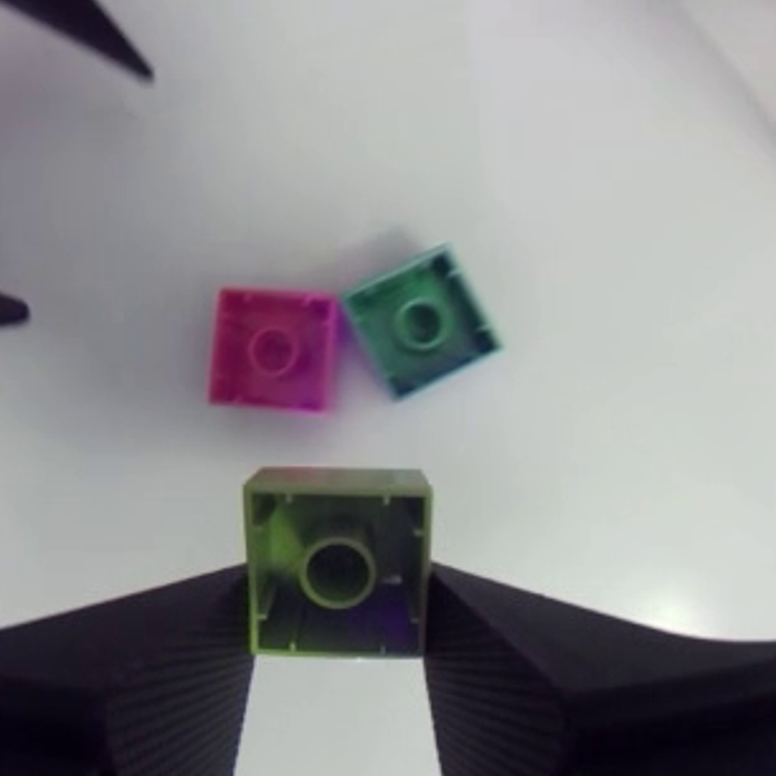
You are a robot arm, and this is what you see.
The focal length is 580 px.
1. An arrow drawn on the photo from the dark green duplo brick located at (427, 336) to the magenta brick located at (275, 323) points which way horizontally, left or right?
left
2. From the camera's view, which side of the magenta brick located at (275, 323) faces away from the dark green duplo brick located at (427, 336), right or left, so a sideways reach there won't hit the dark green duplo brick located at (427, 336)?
left
